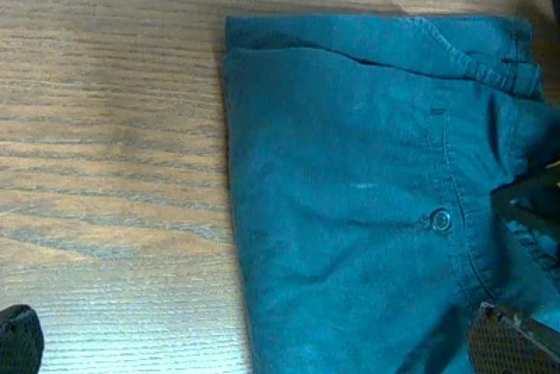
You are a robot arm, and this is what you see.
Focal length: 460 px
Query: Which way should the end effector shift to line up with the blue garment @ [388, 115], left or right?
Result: Right
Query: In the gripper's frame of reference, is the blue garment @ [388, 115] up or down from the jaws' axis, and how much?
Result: 32 mm down
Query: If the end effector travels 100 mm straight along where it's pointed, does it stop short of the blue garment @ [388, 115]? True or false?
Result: True
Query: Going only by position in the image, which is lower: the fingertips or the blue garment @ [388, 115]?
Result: The fingertips
